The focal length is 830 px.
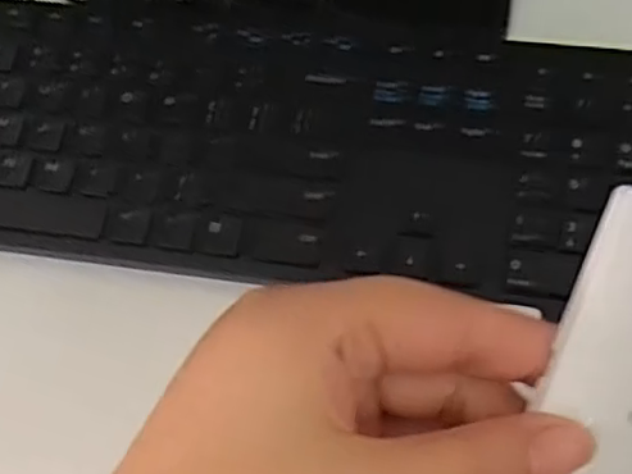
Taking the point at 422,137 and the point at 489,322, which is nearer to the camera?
the point at 489,322

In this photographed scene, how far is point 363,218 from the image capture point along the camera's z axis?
333 millimetres

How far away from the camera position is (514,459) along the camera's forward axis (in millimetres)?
177

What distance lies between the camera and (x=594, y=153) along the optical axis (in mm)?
340

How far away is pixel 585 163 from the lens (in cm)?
33.7

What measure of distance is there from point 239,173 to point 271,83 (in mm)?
46

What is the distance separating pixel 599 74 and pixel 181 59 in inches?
7.07

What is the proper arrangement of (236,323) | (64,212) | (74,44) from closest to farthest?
(236,323) → (64,212) → (74,44)

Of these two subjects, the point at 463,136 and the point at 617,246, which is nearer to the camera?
the point at 617,246

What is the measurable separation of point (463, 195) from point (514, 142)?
32mm

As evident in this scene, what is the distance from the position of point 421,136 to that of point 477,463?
7.64 inches

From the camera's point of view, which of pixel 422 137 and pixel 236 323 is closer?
pixel 236 323

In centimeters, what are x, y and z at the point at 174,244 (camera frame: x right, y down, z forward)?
(-5.7, 0.3, 33.3)

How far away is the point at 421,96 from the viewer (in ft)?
1.164

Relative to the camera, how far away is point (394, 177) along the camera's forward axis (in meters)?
0.340

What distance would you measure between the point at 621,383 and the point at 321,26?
0.237 metres

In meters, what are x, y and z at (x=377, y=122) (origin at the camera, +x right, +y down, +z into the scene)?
(0.025, -0.047, 0.352)

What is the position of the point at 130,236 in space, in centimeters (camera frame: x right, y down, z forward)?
(-7.6, 0.0, 33.6)

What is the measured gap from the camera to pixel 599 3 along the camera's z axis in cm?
39.8

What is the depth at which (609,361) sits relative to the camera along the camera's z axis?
0.619 ft

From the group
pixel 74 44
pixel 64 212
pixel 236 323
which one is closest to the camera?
pixel 236 323

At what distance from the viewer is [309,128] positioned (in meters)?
0.353
